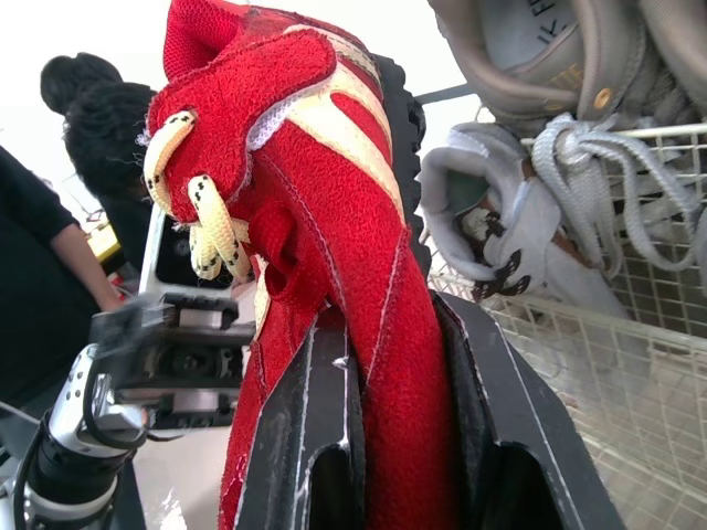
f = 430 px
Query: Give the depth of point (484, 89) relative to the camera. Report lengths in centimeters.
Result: 21.6 cm.
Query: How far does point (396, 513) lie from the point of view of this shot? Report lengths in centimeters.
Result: 6.3 cm.
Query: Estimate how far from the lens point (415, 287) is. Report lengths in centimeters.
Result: 7.6 cm.
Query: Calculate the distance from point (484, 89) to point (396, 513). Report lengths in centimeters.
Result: 20.7 cm.
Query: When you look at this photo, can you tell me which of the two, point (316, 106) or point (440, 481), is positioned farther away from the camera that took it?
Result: Point (316, 106).
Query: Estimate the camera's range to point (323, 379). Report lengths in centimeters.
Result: 6.2 cm.
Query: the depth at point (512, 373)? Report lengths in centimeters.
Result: 6.4 cm.
